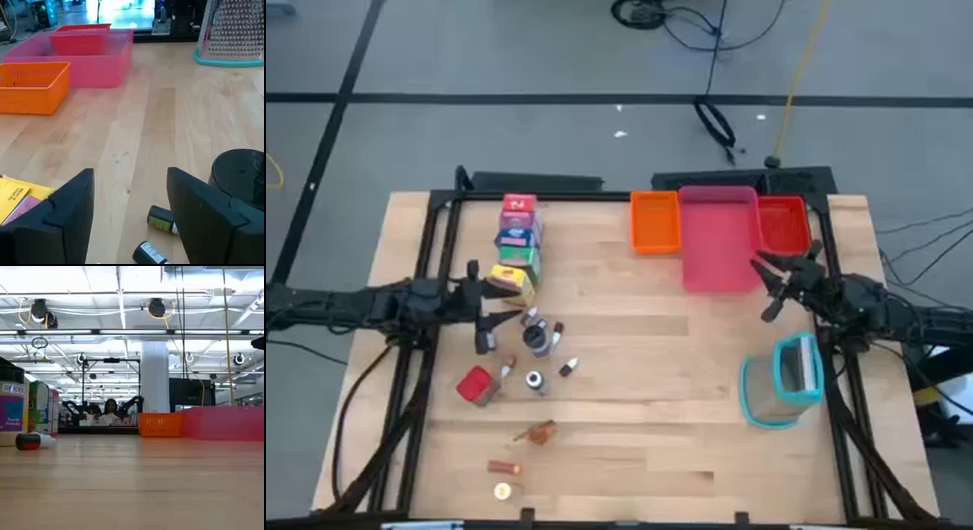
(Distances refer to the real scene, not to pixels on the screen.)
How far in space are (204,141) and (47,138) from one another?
222 mm

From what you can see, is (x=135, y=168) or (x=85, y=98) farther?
(x=85, y=98)

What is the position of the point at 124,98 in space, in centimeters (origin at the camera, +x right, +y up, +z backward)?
(-1.5, 6.1, -42.8)

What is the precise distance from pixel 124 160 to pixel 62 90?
0.205 m

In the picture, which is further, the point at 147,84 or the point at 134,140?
the point at 147,84

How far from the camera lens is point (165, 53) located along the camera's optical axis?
0.596 m

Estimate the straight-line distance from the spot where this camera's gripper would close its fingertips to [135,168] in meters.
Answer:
0.181

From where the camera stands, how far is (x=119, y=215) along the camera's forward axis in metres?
0.238

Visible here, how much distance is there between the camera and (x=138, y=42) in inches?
27.01

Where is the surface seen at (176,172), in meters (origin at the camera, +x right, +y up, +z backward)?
(0.018, -0.017, -0.101)

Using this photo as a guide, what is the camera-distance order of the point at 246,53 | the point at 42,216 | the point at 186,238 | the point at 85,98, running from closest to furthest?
the point at 42,216 → the point at 186,238 → the point at 85,98 → the point at 246,53

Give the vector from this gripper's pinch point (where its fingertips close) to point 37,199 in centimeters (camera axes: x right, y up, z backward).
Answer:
(-4.4, -1.3, -0.1)

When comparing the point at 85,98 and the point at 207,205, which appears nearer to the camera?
the point at 207,205

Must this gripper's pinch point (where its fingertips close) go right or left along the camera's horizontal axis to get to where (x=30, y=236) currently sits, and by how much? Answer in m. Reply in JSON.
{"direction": "left", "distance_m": 0.016}

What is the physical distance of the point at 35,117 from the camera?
1.273ft

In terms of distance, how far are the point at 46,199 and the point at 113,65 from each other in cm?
39.4

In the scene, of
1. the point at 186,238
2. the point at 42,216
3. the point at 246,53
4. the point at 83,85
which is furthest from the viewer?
the point at 246,53

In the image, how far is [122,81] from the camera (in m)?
0.482

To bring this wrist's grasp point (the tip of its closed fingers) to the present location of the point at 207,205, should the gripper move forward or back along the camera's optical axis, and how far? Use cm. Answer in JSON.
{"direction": "back", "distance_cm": 3.7}

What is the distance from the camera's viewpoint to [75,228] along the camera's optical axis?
69mm

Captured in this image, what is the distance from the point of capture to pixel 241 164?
16.0 centimetres

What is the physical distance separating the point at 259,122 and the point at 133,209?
9.09 inches

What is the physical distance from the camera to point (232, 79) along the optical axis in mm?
468

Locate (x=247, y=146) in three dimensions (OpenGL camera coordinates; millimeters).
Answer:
(145, -19, -316)

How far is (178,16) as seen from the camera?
66.2cm

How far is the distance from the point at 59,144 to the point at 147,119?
0.453 feet

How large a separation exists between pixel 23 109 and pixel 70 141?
12.0cm
